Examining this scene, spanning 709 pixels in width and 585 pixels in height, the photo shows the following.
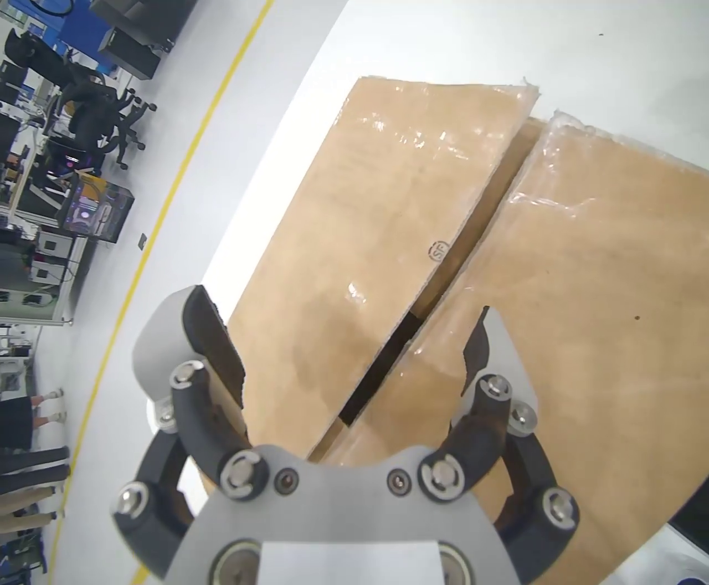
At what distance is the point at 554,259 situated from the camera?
10.6 cm

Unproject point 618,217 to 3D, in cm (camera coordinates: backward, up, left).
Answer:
(-9.8, 3.1, -10.9)

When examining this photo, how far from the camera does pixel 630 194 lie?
9.7cm

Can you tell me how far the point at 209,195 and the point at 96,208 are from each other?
1.324 m

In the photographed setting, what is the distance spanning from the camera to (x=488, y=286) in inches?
4.50

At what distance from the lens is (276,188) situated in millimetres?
438

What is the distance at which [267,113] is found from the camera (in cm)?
148.0

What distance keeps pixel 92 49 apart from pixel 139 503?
17.156 feet

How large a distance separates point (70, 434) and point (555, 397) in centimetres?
381.6

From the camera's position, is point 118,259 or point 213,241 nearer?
point 213,241

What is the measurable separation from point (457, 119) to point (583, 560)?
0.653ft

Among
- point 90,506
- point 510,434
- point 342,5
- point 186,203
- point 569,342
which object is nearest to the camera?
point 510,434

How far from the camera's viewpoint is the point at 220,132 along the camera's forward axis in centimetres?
170.1

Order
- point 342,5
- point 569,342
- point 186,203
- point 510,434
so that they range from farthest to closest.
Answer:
point 186,203 > point 342,5 > point 569,342 > point 510,434

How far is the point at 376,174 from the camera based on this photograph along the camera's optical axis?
15.6 centimetres

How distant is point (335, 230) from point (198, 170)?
2.048 metres

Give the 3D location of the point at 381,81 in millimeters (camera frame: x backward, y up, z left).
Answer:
(-163, 136, -23)

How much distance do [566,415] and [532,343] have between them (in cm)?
3.0

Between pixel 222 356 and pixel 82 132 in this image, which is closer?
pixel 222 356

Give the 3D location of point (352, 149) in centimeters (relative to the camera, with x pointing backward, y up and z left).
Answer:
(-16.7, 9.4, -0.5)

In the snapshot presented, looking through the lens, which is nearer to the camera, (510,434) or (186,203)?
(510,434)

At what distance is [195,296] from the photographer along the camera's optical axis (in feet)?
0.332

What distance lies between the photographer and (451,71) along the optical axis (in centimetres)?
31.1
